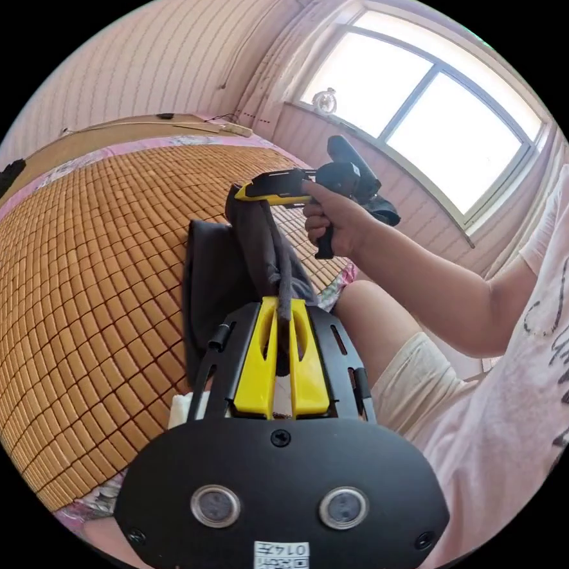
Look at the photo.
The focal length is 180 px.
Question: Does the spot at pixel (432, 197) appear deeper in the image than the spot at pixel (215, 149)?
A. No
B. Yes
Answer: B

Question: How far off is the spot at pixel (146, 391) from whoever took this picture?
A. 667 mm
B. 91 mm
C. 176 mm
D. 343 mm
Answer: C

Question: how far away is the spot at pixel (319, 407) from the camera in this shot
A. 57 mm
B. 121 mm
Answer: A

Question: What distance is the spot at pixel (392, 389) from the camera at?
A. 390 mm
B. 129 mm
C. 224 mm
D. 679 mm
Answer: C

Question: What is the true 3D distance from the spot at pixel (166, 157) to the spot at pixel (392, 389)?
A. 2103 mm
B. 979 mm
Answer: B

